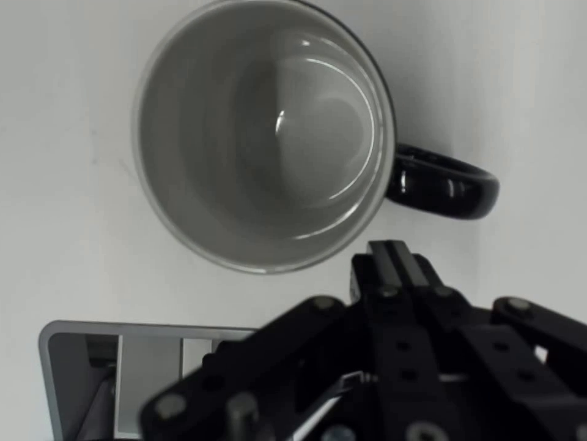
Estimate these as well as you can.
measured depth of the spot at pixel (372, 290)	5.3 inches
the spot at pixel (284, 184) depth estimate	9.2 inches
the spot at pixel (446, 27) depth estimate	8.0 inches
